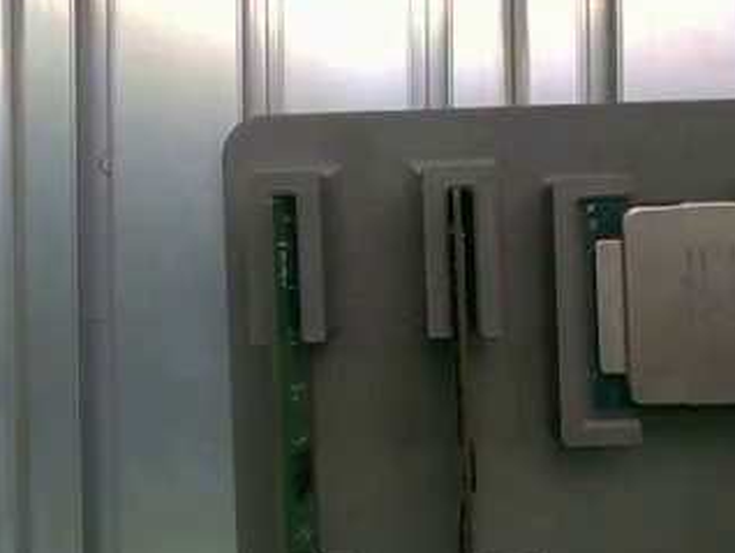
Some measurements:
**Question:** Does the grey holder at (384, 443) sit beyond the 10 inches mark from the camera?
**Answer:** No.

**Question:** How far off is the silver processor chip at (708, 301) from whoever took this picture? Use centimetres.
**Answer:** Roughly 19.2 centimetres.

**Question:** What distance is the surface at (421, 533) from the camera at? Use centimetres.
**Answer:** Roughly 20.9 centimetres.

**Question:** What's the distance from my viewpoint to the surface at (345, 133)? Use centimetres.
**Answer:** Roughly 20.8 centimetres.

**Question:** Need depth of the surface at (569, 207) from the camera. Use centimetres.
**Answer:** Roughly 19.7 centimetres.

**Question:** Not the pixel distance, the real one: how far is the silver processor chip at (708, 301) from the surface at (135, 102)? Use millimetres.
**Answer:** Roughly 137 millimetres.

